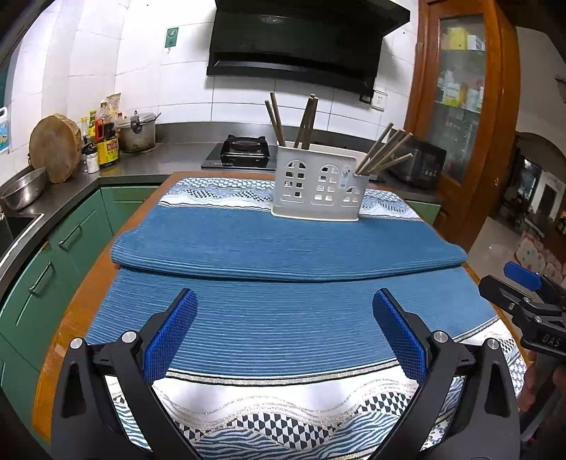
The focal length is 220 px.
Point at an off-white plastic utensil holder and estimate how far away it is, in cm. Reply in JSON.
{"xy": [317, 184], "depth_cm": 40.8}
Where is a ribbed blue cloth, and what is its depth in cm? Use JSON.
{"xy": [183, 240], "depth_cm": 33.7}
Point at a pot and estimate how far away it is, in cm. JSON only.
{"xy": [136, 136], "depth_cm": 81.1}
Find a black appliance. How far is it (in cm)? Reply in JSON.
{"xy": [311, 48], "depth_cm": 80.9}
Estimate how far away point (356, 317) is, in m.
0.263
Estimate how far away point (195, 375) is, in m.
0.172
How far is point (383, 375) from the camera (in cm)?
18.9
